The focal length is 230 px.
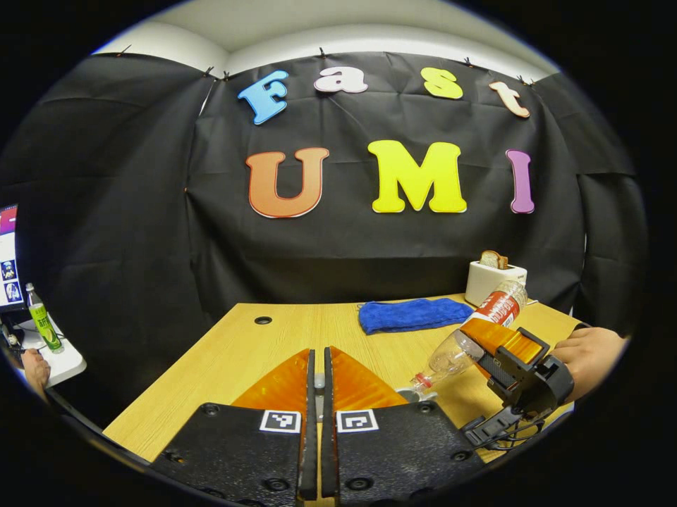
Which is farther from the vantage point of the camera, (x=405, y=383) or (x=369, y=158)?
(x=369, y=158)

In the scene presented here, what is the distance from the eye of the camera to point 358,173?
72.7cm

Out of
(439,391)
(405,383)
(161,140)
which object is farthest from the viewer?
(161,140)

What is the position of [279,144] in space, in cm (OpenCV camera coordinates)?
(-21.8, -47.7, 75.2)

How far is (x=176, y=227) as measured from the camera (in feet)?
2.242

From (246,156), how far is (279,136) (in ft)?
0.514

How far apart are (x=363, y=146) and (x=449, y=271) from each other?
0.582m

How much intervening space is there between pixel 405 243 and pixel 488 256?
292mm

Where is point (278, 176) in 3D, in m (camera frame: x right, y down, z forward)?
(-0.211, -0.319, 0.752)

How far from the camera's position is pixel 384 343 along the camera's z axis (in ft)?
1.589

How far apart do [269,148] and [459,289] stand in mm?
944

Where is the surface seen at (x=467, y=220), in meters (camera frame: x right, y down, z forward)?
(0.458, -0.135, 0.696)

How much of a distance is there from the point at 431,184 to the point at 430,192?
3.2 centimetres

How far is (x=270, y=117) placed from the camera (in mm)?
748

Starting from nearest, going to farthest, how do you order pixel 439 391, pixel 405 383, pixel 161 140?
1. pixel 439 391
2. pixel 405 383
3. pixel 161 140

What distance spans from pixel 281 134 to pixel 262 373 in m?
0.891

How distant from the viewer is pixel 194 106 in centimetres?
66.0

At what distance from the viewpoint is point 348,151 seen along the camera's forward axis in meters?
0.730

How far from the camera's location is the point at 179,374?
0.951 ft

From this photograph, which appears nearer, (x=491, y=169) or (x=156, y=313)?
(x=156, y=313)

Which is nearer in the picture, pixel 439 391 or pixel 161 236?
pixel 439 391

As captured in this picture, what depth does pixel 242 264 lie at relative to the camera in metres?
0.761

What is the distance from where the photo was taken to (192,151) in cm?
71.9
